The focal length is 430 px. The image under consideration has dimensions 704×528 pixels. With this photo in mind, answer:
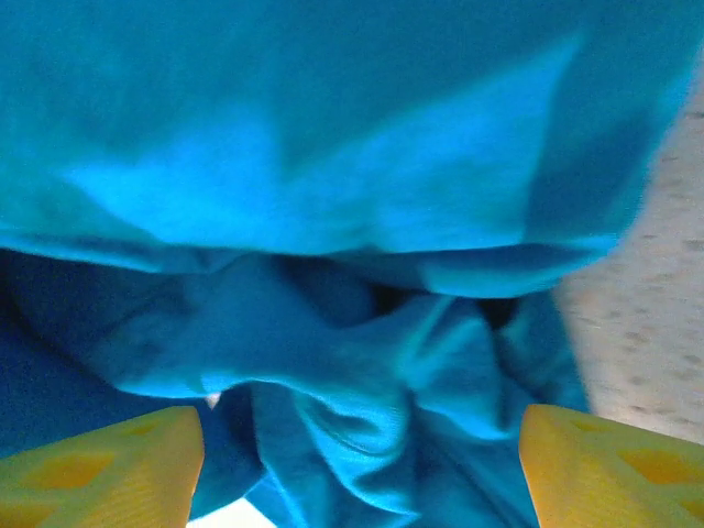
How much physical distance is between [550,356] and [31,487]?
13.2 cm

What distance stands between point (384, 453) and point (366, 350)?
0.107ft

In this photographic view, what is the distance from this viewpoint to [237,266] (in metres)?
0.133

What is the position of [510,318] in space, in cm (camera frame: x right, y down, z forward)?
(5.1, 1.6, 13.8)

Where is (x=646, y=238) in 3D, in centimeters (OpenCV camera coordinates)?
(9.0, -0.9, 13.1)

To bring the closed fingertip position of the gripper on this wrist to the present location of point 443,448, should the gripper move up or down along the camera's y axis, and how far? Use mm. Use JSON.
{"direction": "down", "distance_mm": 25}

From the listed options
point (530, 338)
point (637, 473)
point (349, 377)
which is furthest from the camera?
point (530, 338)

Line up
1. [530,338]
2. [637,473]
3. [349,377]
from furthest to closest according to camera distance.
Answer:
[530,338]
[349,377]
[637,473]

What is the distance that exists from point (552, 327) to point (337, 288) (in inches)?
2.79

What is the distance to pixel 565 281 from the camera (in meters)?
0.141

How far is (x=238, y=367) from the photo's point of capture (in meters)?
0.121

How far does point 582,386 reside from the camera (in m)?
0.134

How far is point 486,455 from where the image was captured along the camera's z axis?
13.6 centimetres

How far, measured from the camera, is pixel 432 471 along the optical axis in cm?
14.2

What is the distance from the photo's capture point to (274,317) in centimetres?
12.6

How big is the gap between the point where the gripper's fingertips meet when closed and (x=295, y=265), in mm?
57

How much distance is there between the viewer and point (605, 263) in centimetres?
13.6

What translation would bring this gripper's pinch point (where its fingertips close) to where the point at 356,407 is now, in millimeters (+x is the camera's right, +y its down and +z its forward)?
(-1, 3, 23)

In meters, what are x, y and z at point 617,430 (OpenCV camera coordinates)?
(0.047, 0.029, 0.076)

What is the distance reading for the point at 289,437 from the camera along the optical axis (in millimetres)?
161

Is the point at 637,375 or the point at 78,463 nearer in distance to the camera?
the point at 78,463

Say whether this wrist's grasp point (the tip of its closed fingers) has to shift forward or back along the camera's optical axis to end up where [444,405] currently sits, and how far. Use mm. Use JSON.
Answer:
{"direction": "forward", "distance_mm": 37}

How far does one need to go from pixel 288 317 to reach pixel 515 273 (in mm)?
66

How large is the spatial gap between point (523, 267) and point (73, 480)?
4.44 inches

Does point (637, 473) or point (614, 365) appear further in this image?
point (614, 365)

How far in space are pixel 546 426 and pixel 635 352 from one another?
2.68 inches
